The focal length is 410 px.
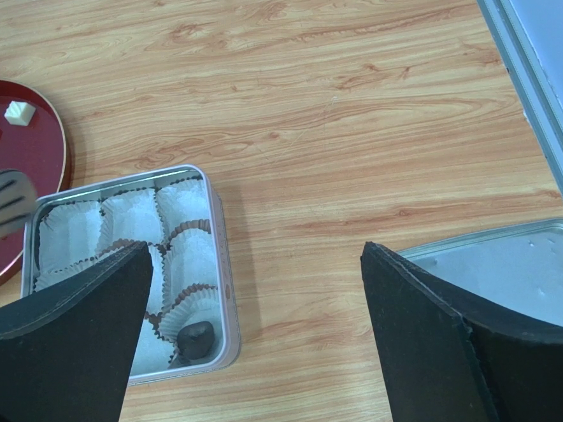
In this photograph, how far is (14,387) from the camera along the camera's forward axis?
65 mm

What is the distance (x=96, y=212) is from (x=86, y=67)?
0.768ft

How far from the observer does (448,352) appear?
0.272ft

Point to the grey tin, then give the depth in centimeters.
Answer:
[192, 263], 37.8 centimeters

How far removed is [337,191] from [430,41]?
22.1 cm

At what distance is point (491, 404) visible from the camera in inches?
2.69

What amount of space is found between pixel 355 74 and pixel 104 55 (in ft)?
1.078

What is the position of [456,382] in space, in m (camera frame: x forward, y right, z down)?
(0.080, 0.033, 0.032)

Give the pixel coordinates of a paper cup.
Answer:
(185,307)

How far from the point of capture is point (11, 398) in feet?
0.211

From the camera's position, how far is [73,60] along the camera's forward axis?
53.0 cm

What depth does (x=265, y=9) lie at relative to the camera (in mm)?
530

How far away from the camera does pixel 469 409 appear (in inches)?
2.96

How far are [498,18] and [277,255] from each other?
414mm

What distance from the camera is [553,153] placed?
1.419ft

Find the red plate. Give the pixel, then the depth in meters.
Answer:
(40,154), 0.470 meters

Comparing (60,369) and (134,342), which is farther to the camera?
(134,342)

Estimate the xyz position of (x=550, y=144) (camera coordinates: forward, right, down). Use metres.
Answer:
(0.437, 0.276, -0.068)

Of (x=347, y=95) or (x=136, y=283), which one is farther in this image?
(x=347, y=95)
